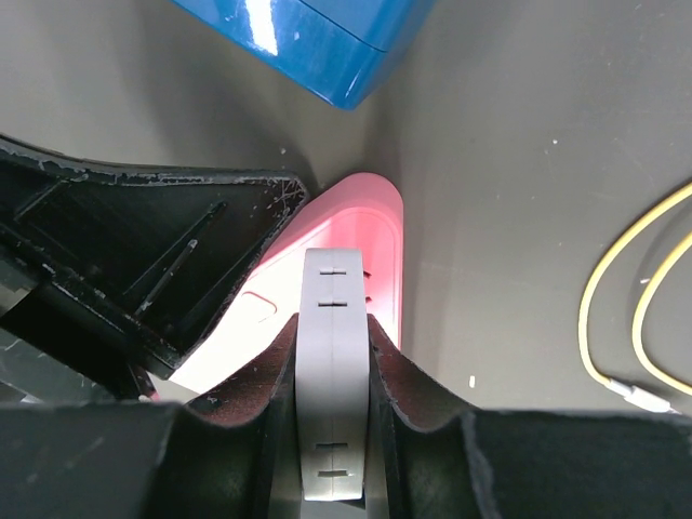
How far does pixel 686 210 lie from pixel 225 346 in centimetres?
17.6

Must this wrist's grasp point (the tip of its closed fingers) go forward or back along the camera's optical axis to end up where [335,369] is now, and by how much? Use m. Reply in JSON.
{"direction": "back", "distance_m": 0.056}

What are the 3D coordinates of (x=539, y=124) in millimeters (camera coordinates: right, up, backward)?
(65, 46, -141)

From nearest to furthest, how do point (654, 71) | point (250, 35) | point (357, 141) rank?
point (250, 35)
point (654, 71)
point (357, 141)

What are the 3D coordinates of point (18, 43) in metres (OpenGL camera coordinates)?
(-0.139, 0.093, -0.178)

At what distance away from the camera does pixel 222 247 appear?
0.146 metres

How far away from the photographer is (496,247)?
16.9 cm

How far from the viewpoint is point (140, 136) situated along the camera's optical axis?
0.613 ft

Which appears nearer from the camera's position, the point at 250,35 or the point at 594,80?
the point at 250,35

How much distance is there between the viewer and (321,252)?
0.122 m

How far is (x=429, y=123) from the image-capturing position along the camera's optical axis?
15.0cm

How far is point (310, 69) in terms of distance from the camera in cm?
9.2

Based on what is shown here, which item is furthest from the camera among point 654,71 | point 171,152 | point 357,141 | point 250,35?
point 171,152

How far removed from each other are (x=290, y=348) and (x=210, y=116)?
11.2 cm

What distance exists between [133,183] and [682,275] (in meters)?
0.190

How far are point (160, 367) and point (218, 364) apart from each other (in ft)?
0.157

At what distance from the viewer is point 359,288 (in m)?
0.111

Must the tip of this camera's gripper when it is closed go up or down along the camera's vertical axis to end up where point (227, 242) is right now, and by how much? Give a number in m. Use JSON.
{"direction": "up", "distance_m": 0.027}

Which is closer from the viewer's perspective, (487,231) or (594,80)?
(594,80)

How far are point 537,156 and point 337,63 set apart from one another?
0.088 meters

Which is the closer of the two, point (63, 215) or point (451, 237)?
point (63, 215)

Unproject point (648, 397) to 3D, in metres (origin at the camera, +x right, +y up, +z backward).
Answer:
(0.131, -0.058, -0.181)

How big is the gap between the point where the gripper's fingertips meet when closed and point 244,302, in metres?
0.038

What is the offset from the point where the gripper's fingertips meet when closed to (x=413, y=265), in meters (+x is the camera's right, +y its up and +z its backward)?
(0.033, 0.019, -0.035)

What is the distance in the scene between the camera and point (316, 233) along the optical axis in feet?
0.477

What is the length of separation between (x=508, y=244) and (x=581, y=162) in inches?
1.55

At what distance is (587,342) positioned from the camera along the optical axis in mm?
181
